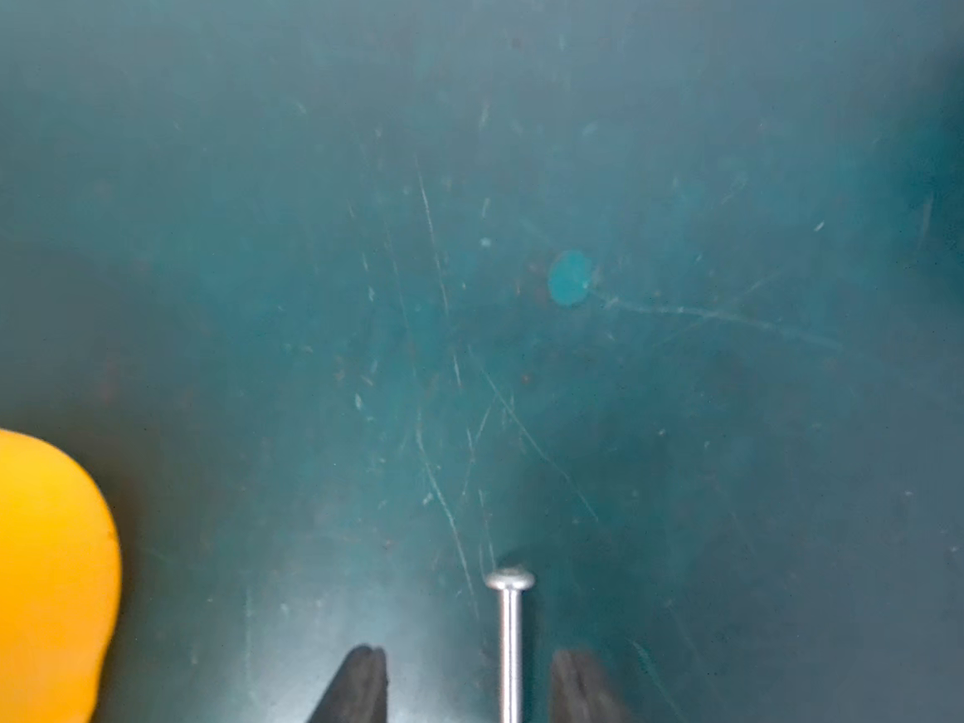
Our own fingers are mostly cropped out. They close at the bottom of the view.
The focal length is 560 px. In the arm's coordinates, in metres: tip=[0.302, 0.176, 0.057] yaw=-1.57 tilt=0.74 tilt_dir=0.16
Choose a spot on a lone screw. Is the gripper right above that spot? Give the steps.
Lone screw: pixel (510, 657)
Where the gripper would land: (473, 640)
Error right in the image ≈ 0.010 m
Error up in the image ≈ -0.003 m
Image right, in the arm's axes = (cos(yaw), sin(yaw)) = (cos(-1.57), sin(-1.57)) = (0.001, -1.000)
Image up, in the arm's axes = (-sin(yaw), cos(yaw)) = (1.000, 0.001)
Move = error right * image right + error up * image up = 0.010 * (0.001, -1.000) + (-0.003) * (1.000, 0.001) = (-0.003, -0.010) m
New position = tip + move = (0.302, 0.176) + (-0.003, -0.010) = (0.299, 0.166) m
Length of the move = sqrt((-0.003)^2 + (-0.010)^2) = 0.010 m
Lined up (within 0.02 m)? 0.010 < 0.02, so yes
